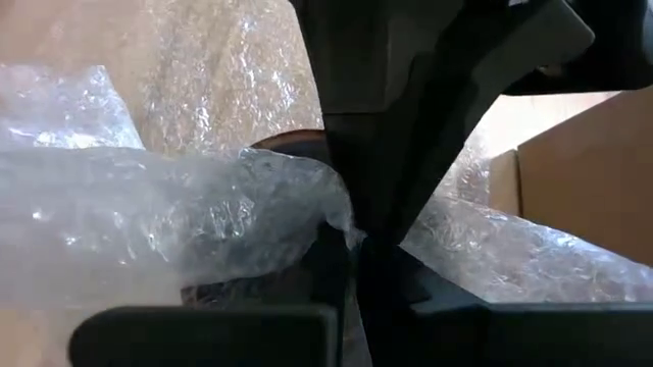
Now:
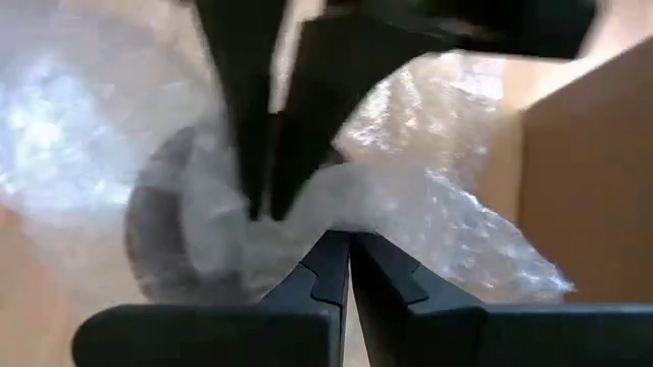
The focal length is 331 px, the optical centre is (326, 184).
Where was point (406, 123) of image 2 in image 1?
hidden
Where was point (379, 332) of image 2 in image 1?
on the gripper
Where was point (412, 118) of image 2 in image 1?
hidden
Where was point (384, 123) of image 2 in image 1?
hidden
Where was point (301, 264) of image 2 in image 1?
on the gripper
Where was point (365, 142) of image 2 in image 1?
hidden
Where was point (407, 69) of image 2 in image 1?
hidden
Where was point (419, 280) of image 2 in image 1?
on the gripper
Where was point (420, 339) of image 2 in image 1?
on the gripper
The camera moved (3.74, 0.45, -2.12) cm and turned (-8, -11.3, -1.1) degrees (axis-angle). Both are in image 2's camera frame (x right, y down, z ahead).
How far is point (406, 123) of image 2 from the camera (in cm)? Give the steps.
Same point in image 1: hidden, so can't triangulate
Estimated depth ~ 22.6 cm
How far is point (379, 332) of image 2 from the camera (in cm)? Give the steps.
Same point in image 1: it moves with the camera, so can't triangulate
Estimated depth ~ 7.2 cm
